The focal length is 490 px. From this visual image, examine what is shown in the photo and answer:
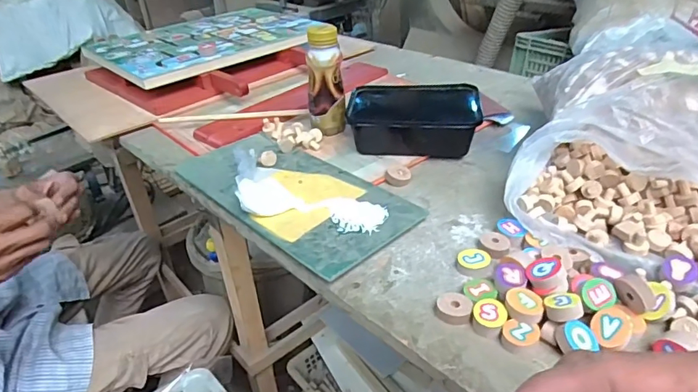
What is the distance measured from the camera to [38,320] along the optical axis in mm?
816

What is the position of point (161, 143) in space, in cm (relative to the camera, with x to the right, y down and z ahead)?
(-27.8, -7.8, 71.9)

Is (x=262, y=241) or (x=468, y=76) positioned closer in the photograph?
(x=262, y=241)

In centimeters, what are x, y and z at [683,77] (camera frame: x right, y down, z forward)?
(34.2, -12.1, 49.6)

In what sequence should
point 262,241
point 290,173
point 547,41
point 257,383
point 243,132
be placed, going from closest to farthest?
point 262,241 < point 290,173 < point 243,132 < point 257,383 < point 547,41

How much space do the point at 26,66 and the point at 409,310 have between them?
1.950 m

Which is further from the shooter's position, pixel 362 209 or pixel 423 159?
pixel 423 159

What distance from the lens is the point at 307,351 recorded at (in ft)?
3.450

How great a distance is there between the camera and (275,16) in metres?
1.087

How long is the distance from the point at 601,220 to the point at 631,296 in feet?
0.378

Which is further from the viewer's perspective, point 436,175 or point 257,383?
point 257,383

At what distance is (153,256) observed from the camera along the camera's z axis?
1.171 meters

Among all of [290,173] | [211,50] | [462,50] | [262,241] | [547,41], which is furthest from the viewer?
[462,50]

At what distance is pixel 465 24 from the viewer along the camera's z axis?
91.65 inches

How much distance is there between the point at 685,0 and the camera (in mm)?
1073

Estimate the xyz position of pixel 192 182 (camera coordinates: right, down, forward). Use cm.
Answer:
(-19.8, -1.7, 61.3)

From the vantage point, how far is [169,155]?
2.267 ft

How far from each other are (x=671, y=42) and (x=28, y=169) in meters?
1.705

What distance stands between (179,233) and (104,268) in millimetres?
318

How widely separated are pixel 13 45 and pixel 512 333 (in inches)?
80.85

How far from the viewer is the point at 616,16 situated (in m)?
1.112

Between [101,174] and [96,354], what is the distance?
3.082ft

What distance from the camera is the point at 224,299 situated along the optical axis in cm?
90.9
